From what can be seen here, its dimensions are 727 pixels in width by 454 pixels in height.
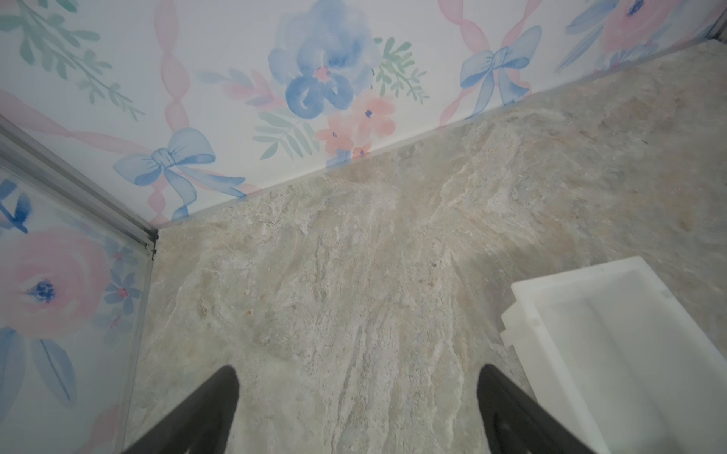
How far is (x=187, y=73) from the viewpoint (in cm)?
31.5

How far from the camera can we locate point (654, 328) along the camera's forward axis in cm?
22.4

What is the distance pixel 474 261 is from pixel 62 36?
1.679 ft

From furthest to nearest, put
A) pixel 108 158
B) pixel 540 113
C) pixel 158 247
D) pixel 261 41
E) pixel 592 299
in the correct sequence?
1. pixel 540 113
2. pixel 158 247
3. pixel 108 158
4. pixel 261 41
5. pixel 592 299

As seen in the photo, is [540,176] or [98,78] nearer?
[98,78]

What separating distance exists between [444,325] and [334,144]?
0.32 m

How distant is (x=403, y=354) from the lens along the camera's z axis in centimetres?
29.0

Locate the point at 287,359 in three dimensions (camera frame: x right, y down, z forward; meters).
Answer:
(-0.085, 0.144, 0.304)

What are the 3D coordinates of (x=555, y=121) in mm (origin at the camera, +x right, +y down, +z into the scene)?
(341, -177, 441)

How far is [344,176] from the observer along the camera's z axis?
0.44m

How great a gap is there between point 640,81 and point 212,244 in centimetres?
79.3

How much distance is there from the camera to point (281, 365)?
0.991ft

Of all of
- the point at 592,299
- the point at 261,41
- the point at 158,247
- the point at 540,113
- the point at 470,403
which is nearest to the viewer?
the point at 470,403

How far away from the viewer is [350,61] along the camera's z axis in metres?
0.36

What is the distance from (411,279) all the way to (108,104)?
0.43 meters

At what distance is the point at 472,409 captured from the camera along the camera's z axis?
10.09 inches

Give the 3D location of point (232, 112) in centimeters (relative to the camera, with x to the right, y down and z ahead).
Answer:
(-17.9, -15.7, 36.3)

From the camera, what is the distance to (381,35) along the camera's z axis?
350 mm

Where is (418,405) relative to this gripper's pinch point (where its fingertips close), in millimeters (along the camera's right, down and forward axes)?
(63, 119, 170)

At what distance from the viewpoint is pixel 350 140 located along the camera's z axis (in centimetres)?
44.9

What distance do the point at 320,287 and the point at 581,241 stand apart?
1.130ft

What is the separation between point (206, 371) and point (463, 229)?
375mm

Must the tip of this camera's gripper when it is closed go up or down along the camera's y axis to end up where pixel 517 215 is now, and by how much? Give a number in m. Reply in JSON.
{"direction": "up", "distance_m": 0.071}

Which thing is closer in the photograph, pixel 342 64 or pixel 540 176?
pixel 342 64

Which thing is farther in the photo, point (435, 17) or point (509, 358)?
point (435, 17)

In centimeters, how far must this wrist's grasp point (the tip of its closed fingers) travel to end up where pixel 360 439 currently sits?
21.9

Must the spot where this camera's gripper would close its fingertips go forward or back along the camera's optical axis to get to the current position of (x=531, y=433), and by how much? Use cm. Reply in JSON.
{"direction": "back", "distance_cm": 2.9}
